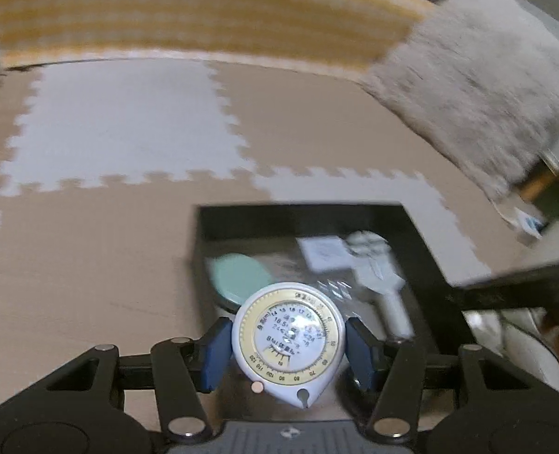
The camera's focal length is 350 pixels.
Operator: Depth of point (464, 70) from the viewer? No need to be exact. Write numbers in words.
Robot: Twenty inches
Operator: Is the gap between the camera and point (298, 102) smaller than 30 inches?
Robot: Yes
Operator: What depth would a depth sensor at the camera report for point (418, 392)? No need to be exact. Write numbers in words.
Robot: Three inches
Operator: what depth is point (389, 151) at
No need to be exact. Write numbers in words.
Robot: Twenty-one inches
